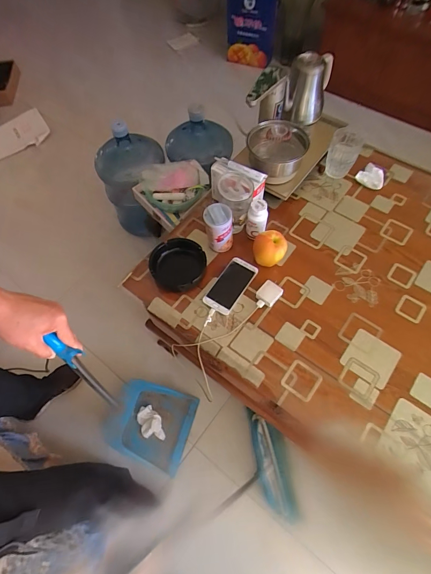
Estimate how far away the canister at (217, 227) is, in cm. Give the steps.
Endpoints: (216, 203), (219, 252)
Actual span ≈ 12.1 cm
Span in pixels = √((219 - 216)² + (252 - 203)²) = 49 px
Focal length ≈ 330 px
Distance = focal length × actual span / span in pixels = 330 × 12.1 / 49 = 81.5 cm
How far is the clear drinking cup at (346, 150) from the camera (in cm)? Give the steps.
Endpoints: (352, 129), (331, 178)
Actual span ≈ 14.4 cm
Span in pixels = √((352 - 331)² + (178 - 129)²) = 53 px
Distance = focal length × actual span / span in pixels = 330 × 14.4 / 53 = 89.7 cm
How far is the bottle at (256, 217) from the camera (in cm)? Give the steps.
Endpoints: (260, 199), (253, 239)
Actual span ≈ 10.2 cm
Span in pixels = √((260 - 253)² + (239 - 199)²) = 41 px
Distance = focal length × actual span / span in pixels = 330 × 10.2 / 41 = 82.1 cm
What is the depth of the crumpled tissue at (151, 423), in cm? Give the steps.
Endpoints: (150, 404), (158, 439)
Actual span ≈ 11.7 cm
Span in pixels = √((158 - 150)² + (439 - 404)²) = 36 px
Distance = focal length × actual span / span in pixels = 330 × 11.7 / 36 = 107.2 cm
